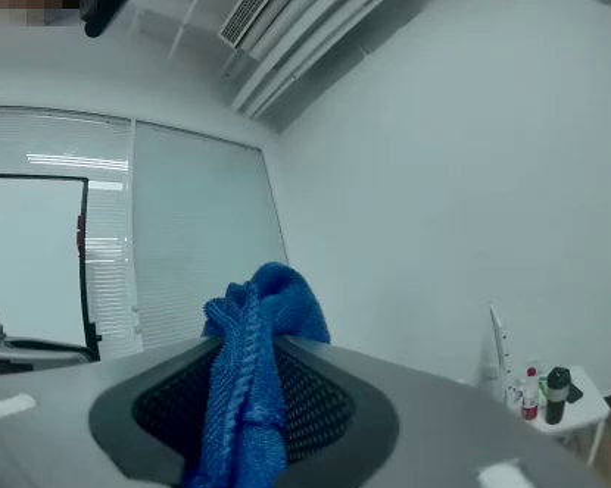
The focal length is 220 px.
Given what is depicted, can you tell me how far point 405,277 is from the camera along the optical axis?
1250 millimetres

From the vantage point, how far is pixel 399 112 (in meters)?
1.279

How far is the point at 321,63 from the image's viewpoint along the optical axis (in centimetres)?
165.6

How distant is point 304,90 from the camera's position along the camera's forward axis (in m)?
1.791

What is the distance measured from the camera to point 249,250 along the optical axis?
1.446 metres

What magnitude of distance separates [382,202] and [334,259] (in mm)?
491

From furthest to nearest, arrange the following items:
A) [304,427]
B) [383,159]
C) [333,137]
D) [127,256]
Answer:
[333,137] → [383,159] → [127,256] → [304,427]

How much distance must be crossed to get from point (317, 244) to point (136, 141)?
1421mm

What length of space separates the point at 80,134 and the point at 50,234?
0.762 meters

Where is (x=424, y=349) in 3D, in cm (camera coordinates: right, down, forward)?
(66.7, 57.0, 114.6)

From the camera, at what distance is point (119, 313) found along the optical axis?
2.583 ft

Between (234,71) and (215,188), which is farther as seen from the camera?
(234,71)

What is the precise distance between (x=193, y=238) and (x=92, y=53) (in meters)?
1.646

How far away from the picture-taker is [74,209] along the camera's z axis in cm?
52.6

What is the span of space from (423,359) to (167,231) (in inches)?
62.33

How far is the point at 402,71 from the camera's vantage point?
1.238 meters

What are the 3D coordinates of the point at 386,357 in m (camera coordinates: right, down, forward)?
(0.501, 0.677, 1.276)

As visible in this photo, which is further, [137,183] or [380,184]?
[380,184]

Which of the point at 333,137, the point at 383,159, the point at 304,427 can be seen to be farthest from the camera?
the point at 333,137

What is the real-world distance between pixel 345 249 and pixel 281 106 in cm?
153.2

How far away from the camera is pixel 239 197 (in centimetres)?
149.5

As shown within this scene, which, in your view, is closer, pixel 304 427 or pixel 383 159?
pixel 304 427

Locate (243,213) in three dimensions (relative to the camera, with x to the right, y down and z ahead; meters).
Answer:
(-0.425, -0.210, 1.488)
